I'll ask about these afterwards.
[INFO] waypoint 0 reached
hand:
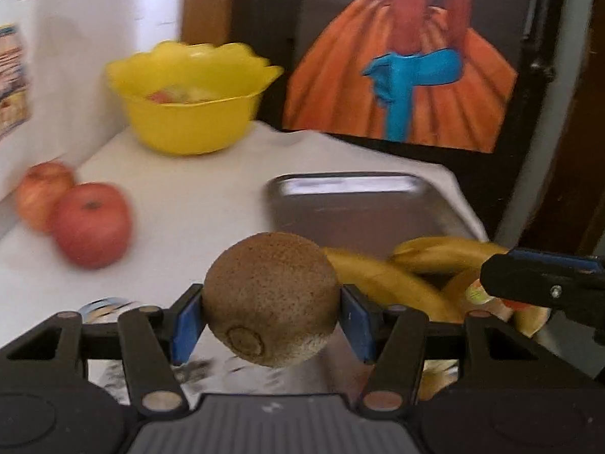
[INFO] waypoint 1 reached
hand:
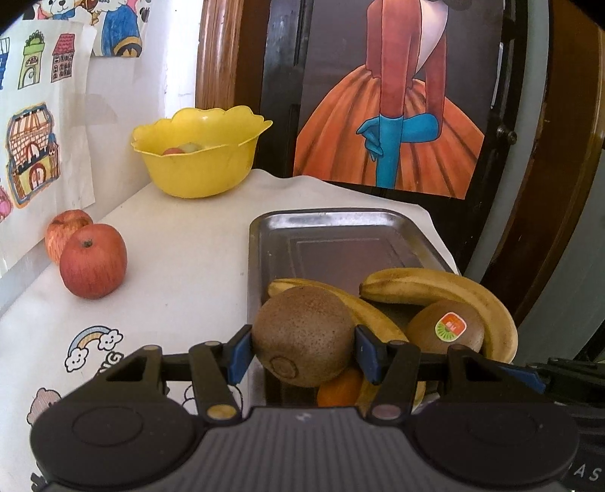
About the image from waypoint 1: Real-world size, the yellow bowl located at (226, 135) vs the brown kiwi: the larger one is the yellow bowl.
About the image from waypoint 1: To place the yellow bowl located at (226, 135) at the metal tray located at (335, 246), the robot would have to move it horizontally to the right in the image.
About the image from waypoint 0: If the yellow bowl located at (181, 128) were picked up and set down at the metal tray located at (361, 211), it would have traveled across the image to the right.
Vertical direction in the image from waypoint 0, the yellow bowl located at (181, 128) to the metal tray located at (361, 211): down.
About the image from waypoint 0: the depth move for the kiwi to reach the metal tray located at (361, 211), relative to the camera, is farther
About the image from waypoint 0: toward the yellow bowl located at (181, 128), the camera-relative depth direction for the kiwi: farther
